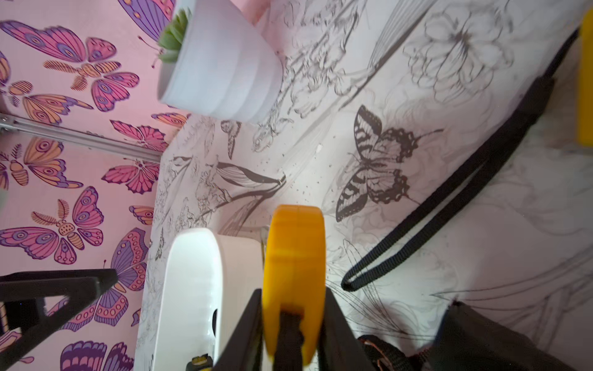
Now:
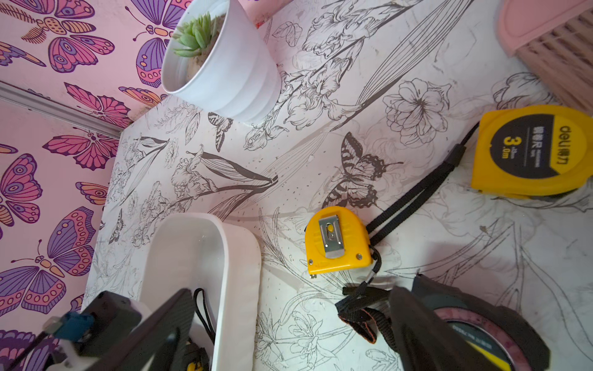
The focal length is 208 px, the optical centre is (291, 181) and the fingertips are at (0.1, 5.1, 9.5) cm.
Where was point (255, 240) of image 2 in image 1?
[261, 253]
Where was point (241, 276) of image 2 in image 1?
[241, 291]
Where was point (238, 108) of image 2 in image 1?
[234, 107]
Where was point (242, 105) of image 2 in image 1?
[237, 102]
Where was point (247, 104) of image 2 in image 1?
[243, 100]
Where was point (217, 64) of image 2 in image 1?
[194, 60]
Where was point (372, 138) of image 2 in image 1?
[393, 105]
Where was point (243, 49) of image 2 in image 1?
[222, 36]
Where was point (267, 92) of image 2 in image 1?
[265, 83]
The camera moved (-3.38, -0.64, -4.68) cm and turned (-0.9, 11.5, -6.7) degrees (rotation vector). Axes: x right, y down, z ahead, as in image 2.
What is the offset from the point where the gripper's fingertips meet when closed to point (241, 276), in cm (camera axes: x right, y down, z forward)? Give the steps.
Same point in image 1: (241, 291)
Lens distortion: small
Corrected for the turn = (241, 291) rotated by (0.9, -11.5, 6.7) degrees = (181, 286)
Disparity in x = 181 − 241 = -60 px
Pixels from centre = 181 − 291 = -110 px
Depth = (focal length × move right − pixels from centre × move ahead) / disparity = (208 × (-3.38) − (-110) × (-4.68)) / (-60) = (-703.04 − 514.8) / (-60) = -1217.84 / (-60) = 20.3 cm
Right of the camera ≈ -4.9 cm
Down from the camera ≈ 8.6 cm
From the fingertips = (right, down, depth) − fingertips = (-4.9, 8.6, 20.3) − (0.1, 5.1, 9.5) = (-5.0, 3.5, 10.8) cm
Is that point where the fingertips would close? no
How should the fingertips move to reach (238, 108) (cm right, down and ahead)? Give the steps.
Same point in image 1: (234, 107)
Lens distortion: small
Corrected for the turn = (234, 107) rotated by (0.9, -11.5, 6.7) degrees = (196, 88)
Disparity in x = 196 − 238 = -42 px
Pixels from centre = 196 − 291 = -95 px
Depth = (focal length × move right − pixels from centre × move ahead) / disparity = (208 × (-3.38) − (-95) × (-4.68)) / (-42) = (-703.04 − 444.6) / (-42) = -1147.64 / (-42) = 27.3 cm
Right of the camera ≈ -6.9 cm
Down from the camera ≈ -8.9 cm
From the fingertips = (right, down, depth) − fingertips = (-6.9, -8.9, 27.3) − (0.1, 5.1, 9.5) = (-7.0, -14.0, 17.8) cm
Is that point where the fingertips would close? no
